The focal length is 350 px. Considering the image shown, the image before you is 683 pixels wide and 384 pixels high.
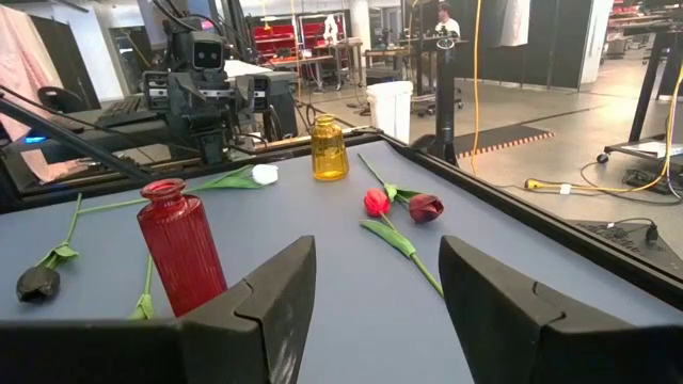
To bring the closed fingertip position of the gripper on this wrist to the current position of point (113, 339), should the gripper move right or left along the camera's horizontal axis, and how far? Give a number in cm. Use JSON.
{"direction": "left", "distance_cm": 3.4}

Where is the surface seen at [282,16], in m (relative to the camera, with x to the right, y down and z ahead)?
(-0.840, -2.343, 4.512)

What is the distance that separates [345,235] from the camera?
43.9 centimetres

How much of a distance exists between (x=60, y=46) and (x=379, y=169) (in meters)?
4.533

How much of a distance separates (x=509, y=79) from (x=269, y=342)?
6334 mm

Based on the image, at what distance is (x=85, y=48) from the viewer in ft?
12.788

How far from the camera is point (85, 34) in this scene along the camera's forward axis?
3867 mm

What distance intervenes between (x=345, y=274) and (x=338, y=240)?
0.069m

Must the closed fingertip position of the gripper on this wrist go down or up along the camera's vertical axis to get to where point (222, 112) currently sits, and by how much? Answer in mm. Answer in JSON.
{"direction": "up", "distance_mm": 177}

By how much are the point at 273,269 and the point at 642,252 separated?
3.239ft

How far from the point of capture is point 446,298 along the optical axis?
0.098 metres

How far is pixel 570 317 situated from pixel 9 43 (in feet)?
14.064

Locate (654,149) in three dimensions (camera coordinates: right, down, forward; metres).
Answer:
(2.242, -0.325, 2.478)

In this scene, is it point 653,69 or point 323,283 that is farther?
point 653,69

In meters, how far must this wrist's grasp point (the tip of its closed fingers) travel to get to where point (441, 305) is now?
0.234

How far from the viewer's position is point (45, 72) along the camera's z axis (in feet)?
10.747

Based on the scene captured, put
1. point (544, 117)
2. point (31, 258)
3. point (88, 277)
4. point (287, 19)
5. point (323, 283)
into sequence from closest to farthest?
point (323, 283) < point (88, 277) < point (31, 258) < point (544, 117) < point (287, 19)

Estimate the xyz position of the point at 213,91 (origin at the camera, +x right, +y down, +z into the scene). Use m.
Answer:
(-0.203, -0.159, 0.527)

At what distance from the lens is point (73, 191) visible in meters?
0.639

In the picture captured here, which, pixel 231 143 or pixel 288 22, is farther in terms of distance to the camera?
pixel 288 22

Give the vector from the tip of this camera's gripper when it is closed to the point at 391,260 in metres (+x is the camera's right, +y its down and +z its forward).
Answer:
(0.039, 0.055, 0.274)

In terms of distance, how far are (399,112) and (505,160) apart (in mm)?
1171

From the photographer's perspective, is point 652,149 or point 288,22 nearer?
point 652,149

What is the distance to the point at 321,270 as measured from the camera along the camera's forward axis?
14.88 inches

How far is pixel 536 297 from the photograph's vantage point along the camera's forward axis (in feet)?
0.220

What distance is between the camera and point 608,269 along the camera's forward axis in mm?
337

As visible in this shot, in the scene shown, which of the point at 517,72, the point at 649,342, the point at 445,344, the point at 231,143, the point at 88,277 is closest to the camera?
the point at 649,342
